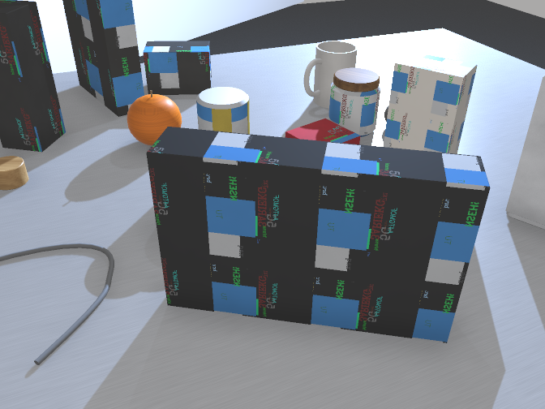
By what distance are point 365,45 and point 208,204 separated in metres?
0.981

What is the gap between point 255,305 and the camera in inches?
20.87

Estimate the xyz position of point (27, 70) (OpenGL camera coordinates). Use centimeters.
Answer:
(-35.2, 19.3, -77.2)

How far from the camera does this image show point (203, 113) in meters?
0.731

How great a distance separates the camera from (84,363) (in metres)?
0.492

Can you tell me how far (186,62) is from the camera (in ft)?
3.269

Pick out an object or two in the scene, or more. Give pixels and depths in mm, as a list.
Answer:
- cylinder (8,173): 725 mm
- box (178,66): 999 mm

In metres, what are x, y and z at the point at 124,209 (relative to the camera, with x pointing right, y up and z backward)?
(-0.194, -0.007, -0.700)

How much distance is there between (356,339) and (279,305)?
83 millimetres

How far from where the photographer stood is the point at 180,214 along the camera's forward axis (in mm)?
484

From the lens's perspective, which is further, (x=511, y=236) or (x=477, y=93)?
(x=477, y=93)

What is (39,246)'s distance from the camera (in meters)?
0.635

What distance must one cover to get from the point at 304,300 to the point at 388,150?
0.548 ft

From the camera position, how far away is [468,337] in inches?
20.39

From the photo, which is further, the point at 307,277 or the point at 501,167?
the point at 501,167

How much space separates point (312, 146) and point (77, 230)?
13.77 inches

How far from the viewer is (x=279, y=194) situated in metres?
0.452

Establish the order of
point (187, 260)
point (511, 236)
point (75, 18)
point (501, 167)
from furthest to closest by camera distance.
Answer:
point (75, 18)
point (501, 167)
point (511, 236)
point (187, 260)
